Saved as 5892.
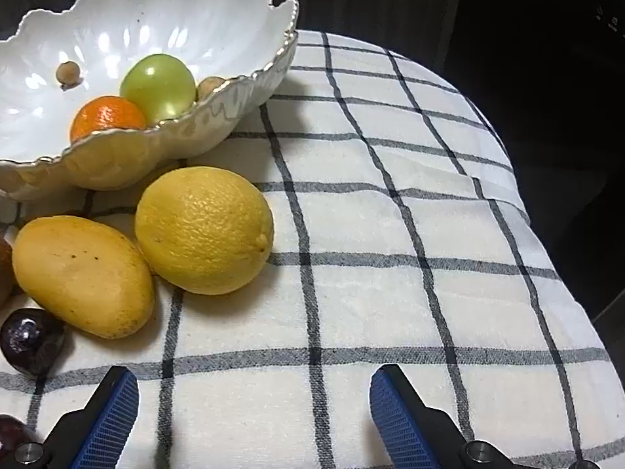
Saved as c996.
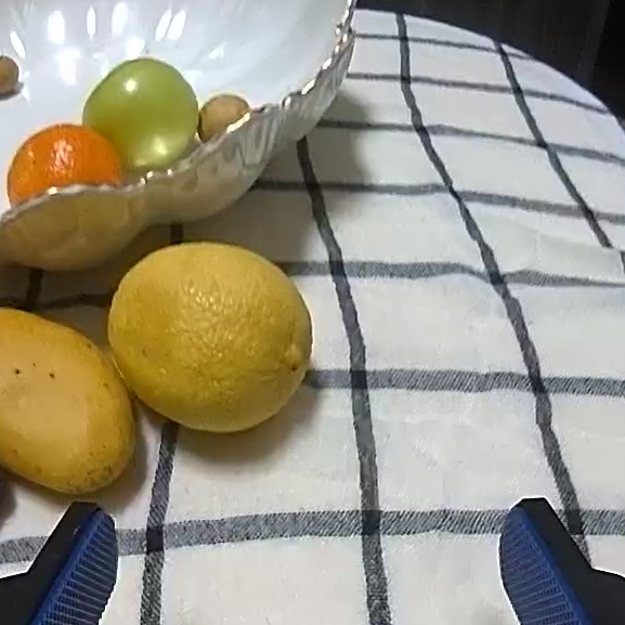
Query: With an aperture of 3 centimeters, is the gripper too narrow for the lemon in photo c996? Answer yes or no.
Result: Yes.
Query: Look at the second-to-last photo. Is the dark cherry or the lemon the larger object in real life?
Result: The lemon.
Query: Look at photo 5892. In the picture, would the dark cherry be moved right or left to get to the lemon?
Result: Right.
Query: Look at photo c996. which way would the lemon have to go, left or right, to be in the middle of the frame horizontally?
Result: Right.
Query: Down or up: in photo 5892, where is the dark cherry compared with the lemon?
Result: Down.
